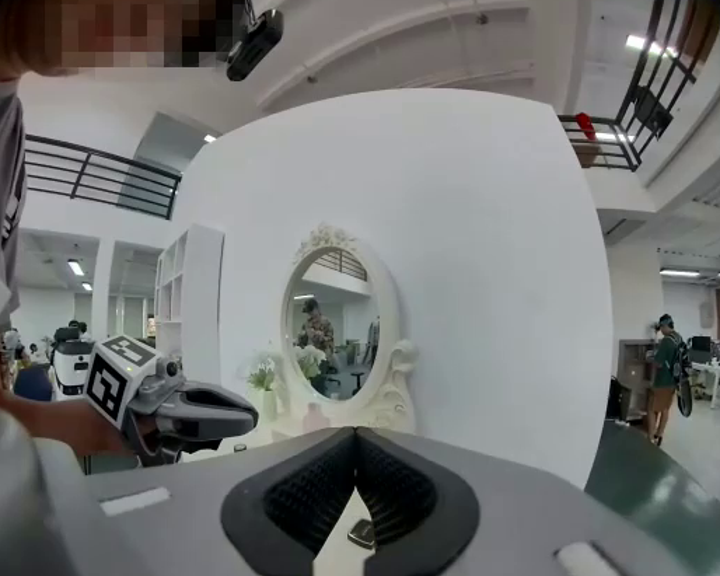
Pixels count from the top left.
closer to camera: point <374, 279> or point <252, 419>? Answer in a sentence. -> Between point <374, 279> and point <252, 419>, the one more in the foreground is point <252, 419>.
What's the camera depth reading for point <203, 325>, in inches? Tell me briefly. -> The picture puts point <203, 325> at a depth of 48.0 inches.
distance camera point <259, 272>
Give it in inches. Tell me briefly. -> The scene depth at point <259, 272> is 43.0 inches.
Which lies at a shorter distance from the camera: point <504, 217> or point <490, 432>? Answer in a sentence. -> In the comparison between point <504, 217> and point <490, 432>, the closer to the camera is point <490, 432>.
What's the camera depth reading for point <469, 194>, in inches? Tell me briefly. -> Point <469, 194> lies at roughly 24.7 inches from the camera.
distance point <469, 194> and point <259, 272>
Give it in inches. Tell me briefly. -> The Euclidean distance from point <469, 194> to point <259, 272> measures 40.5 inches.
